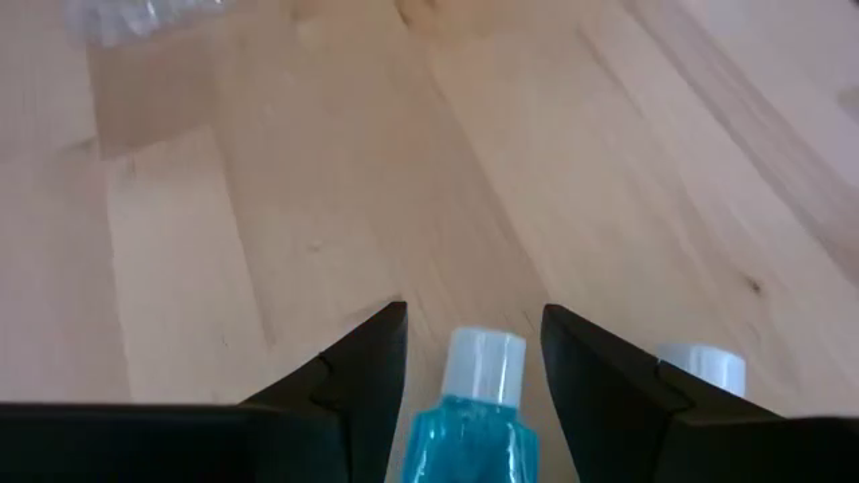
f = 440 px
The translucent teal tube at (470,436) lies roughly 0.034 meters from the fingertips.
